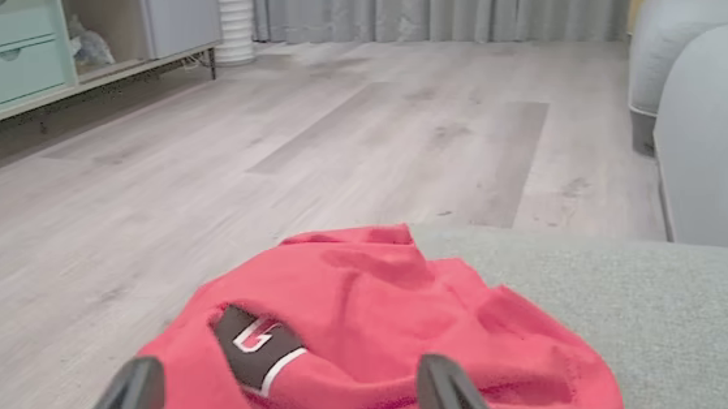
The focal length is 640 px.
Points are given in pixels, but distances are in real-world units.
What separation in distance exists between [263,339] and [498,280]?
0.20 meters

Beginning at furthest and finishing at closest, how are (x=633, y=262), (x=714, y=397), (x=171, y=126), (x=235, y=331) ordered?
1. (x=171, y=126)
2. (x=633, y=262)
3. (x=714, y=397)
4. (x=235, y=331)

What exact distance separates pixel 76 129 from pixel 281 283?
2.29 m

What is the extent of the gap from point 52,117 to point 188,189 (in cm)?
114.3

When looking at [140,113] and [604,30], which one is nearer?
[140,113]

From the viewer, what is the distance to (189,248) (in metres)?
1.33

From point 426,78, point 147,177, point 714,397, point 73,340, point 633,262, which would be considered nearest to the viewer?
point 714,397

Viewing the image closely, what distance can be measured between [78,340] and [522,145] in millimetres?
1370

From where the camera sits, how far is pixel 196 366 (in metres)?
0.21

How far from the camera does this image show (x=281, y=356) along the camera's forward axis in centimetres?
21.6

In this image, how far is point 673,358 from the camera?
0.29 meters

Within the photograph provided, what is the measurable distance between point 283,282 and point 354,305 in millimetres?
32

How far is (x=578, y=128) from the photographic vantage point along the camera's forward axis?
2.09 metres

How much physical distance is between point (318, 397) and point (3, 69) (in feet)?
6.63

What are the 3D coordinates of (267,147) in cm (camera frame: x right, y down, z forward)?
(-29.8, -17.1, 199.9)

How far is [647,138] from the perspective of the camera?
1.81m

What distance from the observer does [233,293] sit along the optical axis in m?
0.26

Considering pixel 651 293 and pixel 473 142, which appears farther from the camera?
pixel 473 142

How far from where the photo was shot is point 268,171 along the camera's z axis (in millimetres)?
1785

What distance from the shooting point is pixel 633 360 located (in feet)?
0.97

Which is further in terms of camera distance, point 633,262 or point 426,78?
point 426,78

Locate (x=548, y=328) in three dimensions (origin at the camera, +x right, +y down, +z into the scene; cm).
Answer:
(8.2, 5.6, 28.9)

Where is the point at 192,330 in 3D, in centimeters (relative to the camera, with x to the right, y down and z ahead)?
(-6.3, 4.5, 22.5)
